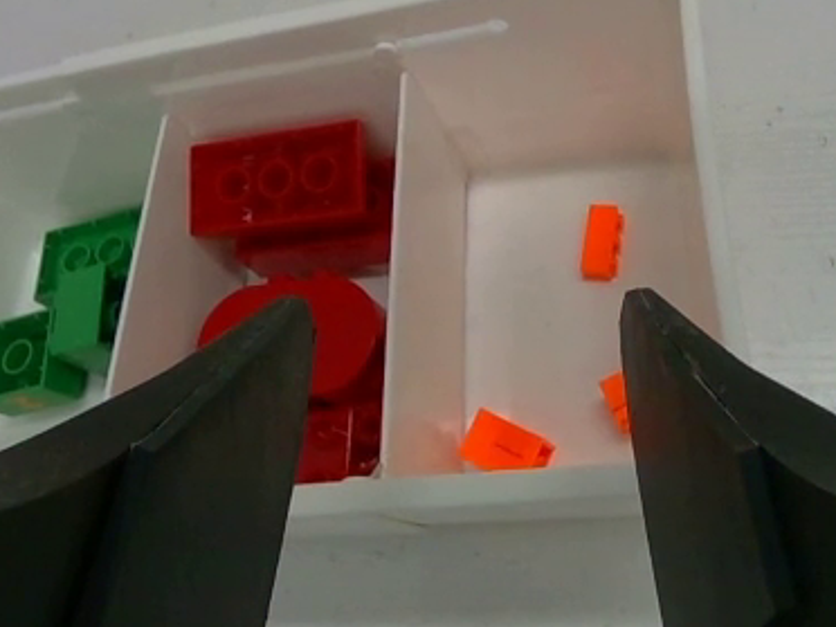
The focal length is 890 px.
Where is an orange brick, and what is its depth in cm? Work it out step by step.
Location: (605, 219)
Edge pixels: (598, 280), (607, 204)
Span in the image = sqrt((607 - 598)**2 + (280 - 204)**2) = 77 px
Physical span ~ 2.6 cm
Distance from the camera = focal length * physical span / span in the image = 890 * 2.6 / 77 = 30.1 cm
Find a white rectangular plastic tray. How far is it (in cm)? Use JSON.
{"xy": [533, 91], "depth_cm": 28.3}
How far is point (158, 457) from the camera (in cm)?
8.3
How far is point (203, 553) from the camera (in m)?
0.095
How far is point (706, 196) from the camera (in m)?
0.199
